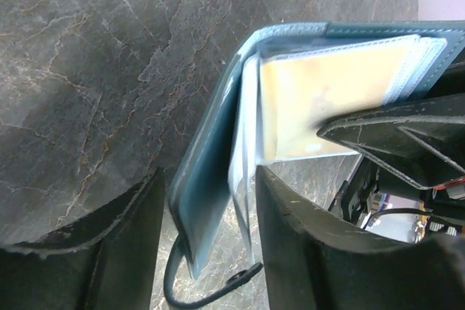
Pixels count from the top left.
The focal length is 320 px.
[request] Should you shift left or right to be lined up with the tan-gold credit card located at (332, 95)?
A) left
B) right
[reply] B
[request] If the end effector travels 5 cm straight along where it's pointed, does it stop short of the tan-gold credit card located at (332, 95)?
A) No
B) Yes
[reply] A
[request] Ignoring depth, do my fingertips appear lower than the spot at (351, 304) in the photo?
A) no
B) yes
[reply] A
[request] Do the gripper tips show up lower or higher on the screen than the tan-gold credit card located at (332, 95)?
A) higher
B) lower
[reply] B
